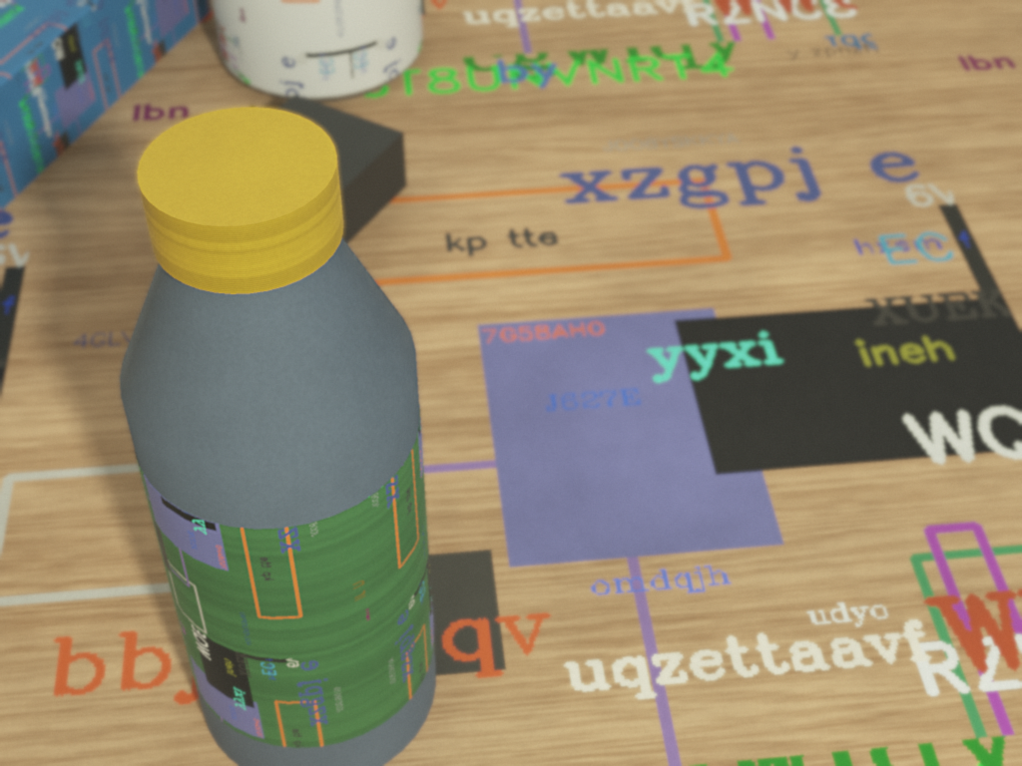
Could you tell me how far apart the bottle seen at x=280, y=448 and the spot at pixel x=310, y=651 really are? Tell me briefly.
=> My estimate is 2.1 in.
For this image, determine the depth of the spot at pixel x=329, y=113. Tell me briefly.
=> 17.4 in or so.
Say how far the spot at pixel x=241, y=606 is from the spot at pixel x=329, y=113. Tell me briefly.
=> Looks like 8.4 in.
